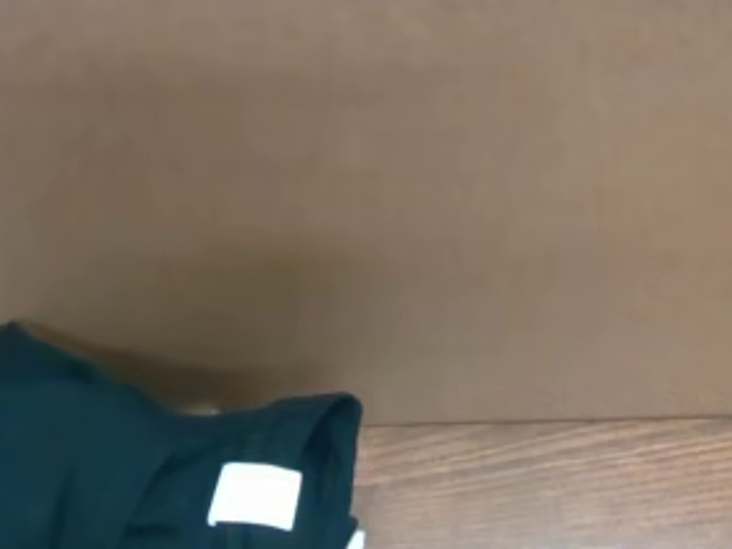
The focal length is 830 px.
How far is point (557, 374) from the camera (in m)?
0.53
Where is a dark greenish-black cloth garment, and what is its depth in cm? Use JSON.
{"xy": [44, 481], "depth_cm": 35.6}
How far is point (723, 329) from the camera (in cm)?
49.3
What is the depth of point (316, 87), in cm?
30.6
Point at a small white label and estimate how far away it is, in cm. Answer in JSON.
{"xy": [260, 489], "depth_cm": 35.1}
